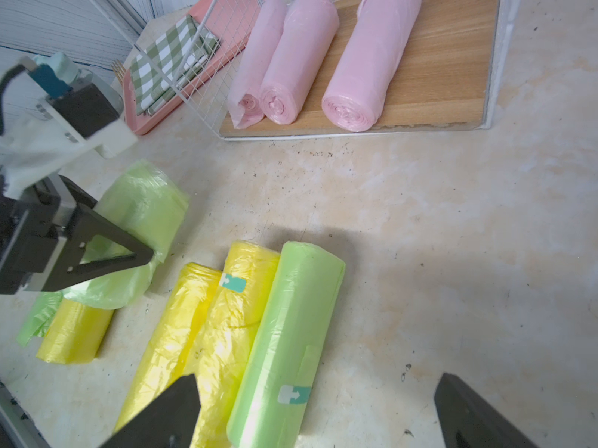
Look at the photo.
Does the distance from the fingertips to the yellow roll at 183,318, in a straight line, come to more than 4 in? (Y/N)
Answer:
Y
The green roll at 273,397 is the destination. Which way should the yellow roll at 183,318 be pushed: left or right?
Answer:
Right
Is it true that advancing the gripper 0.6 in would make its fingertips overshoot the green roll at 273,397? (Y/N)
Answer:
N
